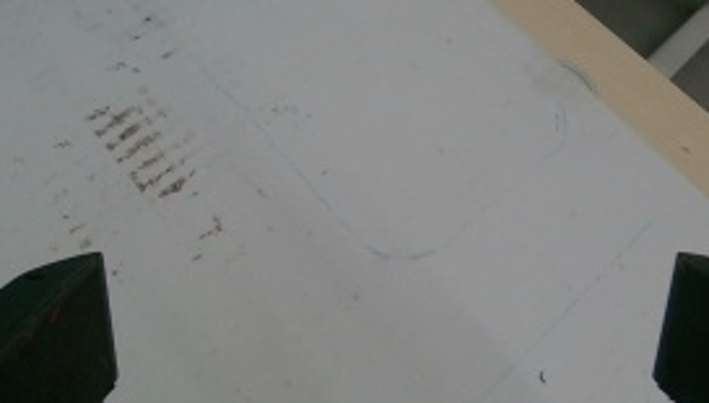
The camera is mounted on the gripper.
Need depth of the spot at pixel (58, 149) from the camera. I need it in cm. 30.7 centimeters.
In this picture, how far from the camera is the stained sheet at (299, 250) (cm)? 30.5 centimeters.
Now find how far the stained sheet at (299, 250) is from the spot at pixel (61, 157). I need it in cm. 14.1 centimeters.
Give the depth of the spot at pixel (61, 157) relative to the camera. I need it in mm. 305 millimeters.
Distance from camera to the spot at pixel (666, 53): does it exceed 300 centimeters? No.
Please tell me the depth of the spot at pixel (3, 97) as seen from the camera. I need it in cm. 31.6 centimeters.
